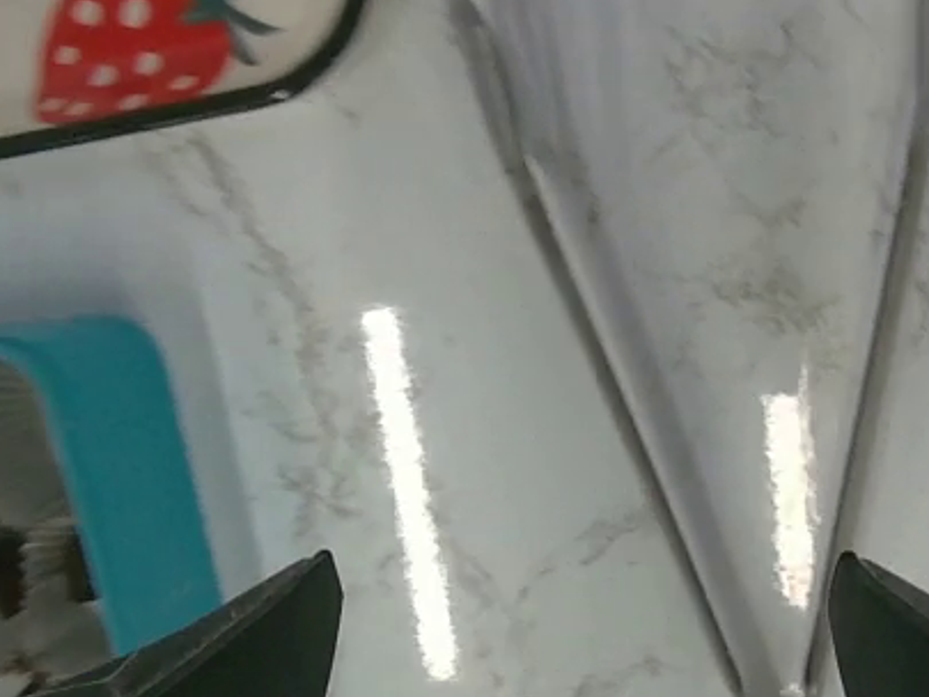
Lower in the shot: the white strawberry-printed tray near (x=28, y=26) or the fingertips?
The fingertips
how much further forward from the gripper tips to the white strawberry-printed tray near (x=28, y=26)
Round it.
Approx. 22 centimeters
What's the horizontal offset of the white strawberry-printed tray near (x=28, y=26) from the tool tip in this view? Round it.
18 centimeters left
